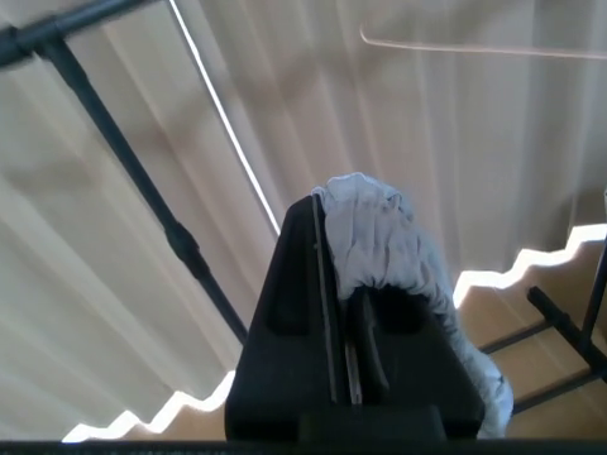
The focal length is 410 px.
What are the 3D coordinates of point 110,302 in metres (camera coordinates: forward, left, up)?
(1.001, 0.477, -0.185)

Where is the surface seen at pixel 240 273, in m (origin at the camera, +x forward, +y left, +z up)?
(1.065, 0.165, -0.119)

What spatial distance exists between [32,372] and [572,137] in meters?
1.528

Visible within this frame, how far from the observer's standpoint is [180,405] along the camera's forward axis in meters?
1.377

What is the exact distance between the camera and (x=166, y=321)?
3.593 ft

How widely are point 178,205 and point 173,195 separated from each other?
2.8 centimetres

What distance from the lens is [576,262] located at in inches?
50.62

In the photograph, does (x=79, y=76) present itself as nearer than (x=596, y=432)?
Yes

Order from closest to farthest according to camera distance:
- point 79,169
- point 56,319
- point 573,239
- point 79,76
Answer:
1. point 79,76
2. point 79,169
3. point 56,319
4. point 573,239

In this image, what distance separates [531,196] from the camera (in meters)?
1.115

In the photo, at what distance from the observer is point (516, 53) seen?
2.675 feet

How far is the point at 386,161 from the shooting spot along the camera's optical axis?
936 millimetres

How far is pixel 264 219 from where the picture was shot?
942 mm

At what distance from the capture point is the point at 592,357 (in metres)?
1.067

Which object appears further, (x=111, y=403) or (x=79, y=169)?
(x=111, y=403)

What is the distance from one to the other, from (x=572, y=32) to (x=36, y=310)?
1334 mm

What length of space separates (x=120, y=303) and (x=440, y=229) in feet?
2.793

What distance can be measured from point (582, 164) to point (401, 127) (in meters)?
0.563

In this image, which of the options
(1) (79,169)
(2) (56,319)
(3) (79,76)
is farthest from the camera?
(2) (56,319)

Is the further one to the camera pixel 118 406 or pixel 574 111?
pixel 118 406

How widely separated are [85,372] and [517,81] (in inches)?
52.18

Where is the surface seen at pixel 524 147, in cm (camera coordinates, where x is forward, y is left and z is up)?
(99.6, -53.1, 19.4)

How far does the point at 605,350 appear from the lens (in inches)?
42.25
